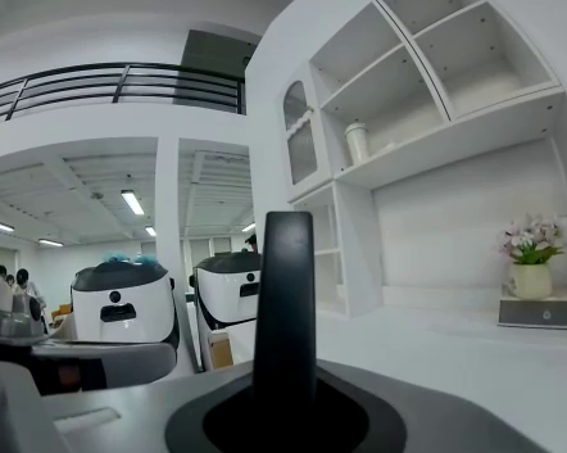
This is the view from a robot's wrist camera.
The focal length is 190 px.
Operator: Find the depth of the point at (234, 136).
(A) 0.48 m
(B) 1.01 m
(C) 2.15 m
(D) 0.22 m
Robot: C
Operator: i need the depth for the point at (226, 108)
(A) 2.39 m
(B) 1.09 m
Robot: A
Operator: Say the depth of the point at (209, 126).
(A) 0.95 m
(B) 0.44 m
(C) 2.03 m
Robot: C
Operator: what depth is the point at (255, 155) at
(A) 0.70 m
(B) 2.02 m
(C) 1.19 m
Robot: B
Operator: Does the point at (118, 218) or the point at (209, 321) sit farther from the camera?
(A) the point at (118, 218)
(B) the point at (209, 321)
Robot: A
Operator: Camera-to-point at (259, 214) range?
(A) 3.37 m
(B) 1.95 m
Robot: B
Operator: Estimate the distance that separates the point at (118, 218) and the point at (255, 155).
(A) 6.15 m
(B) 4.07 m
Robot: B
